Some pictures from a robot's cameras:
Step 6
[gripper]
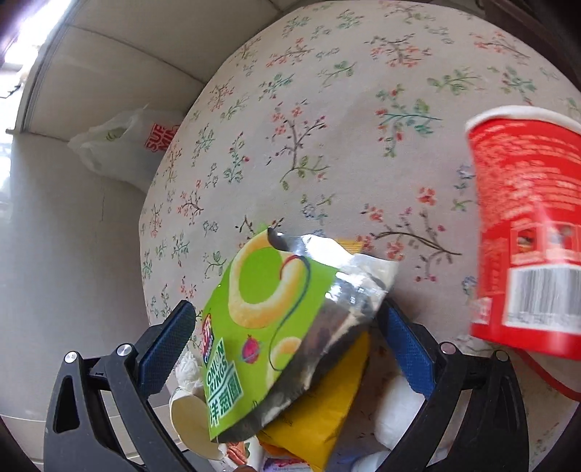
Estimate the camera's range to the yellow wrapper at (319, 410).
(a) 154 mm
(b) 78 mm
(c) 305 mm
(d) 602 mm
b
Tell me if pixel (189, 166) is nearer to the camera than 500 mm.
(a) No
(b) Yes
b
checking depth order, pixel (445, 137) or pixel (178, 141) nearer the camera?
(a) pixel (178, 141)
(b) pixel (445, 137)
b
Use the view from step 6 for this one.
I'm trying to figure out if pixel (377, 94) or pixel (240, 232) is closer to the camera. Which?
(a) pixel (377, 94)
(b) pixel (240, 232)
a
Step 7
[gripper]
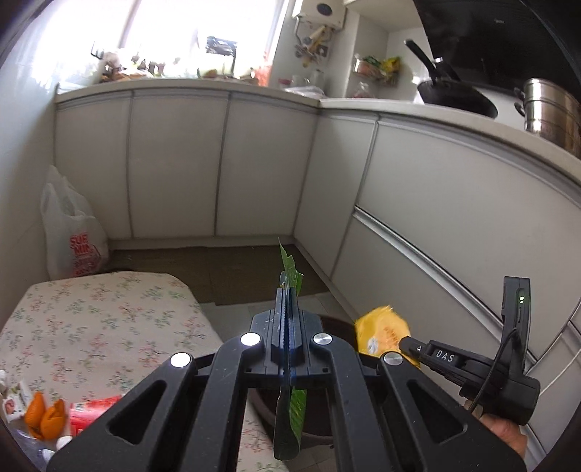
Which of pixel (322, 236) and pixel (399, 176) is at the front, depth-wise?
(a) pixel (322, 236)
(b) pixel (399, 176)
b
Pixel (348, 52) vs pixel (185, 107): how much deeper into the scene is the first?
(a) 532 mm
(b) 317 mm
b
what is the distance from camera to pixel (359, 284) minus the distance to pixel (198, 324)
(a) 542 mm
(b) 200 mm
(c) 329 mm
c
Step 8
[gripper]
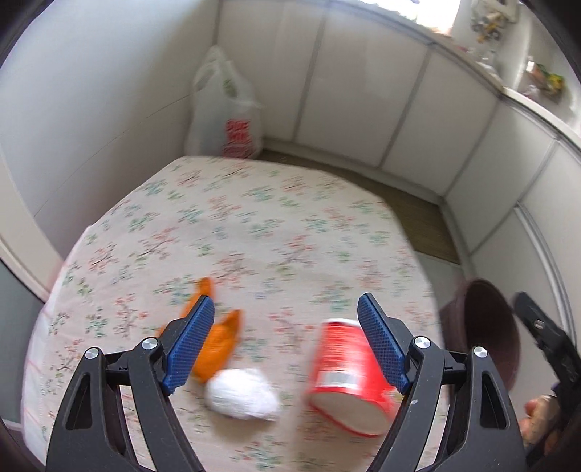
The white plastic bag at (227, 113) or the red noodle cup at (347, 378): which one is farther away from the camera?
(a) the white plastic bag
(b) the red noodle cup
a
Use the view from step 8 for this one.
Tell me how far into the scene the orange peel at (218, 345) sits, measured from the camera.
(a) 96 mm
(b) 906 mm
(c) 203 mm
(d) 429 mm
c
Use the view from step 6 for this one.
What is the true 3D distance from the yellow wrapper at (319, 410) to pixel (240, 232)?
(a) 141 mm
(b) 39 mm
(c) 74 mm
a
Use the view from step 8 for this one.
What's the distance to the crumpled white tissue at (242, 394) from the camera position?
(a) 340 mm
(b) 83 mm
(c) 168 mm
c
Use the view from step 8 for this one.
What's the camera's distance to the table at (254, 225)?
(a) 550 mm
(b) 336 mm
b
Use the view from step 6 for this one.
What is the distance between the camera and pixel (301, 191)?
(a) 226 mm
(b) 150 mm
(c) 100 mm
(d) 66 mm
b
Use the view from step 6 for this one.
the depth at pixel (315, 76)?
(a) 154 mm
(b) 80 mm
a
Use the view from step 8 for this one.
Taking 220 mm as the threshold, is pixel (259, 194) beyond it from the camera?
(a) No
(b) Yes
b
